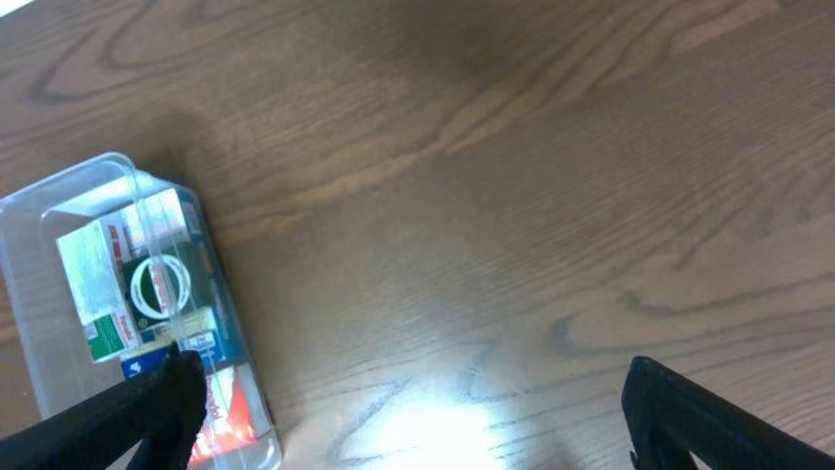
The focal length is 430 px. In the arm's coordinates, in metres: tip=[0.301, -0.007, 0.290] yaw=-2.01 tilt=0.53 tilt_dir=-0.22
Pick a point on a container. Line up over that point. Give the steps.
Container: pixel (102, 184)
Going straight down, the gripper lands at: (456, 299)
Error right in the picture: about -0.308 m
Error up in the picture: about 0.100 m
Picture right, in the arm's axes = (cos(yaw), sin(yaw)) = (cos(-2.01), sin(-2.01)) = (-0.425, -0.905)
Picture up, in the arm's axes = (-sin(yaw), cos(yaw)) = (0.905, -0.425)
Move = error right * picture right + error up * picture up = -0.308 * (-0.425, -0.905) + 0.100 * (0.905, -0.425) = (0.221, 0.236) m
Goal = tip + move = (0.301, -0.007) + (0.221, 0.236) = (0.522, 0.229) m
Distance to move = sqrt(0.221^2 + 0.236^2) = 0.323 m
Lined up to begin with (within 0.02 m)? 0.323 >= 0.02, so no
